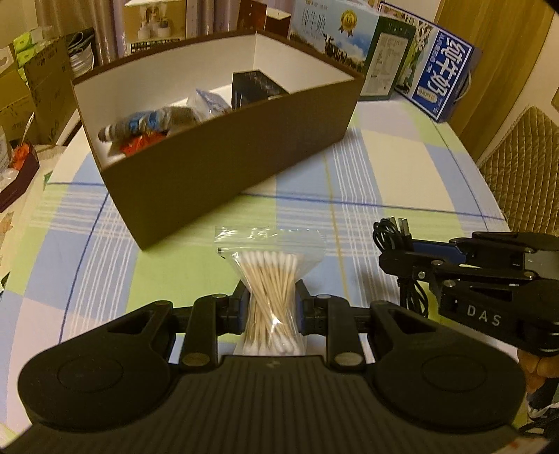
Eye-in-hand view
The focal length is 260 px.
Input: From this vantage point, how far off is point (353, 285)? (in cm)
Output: about 25cm
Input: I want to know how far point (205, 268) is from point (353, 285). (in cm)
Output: about 15cm
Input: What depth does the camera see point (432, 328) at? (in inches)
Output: about 3in
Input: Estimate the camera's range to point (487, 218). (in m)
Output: about 0.35m
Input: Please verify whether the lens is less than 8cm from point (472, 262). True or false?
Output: false
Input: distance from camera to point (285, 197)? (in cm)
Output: about 31cm
